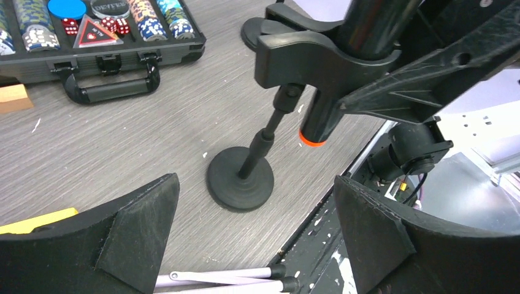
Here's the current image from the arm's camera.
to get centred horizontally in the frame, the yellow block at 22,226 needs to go right.
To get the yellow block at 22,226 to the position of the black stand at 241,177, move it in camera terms 24 centimeters right, 4 centimeters up and 12 centimeters forward.
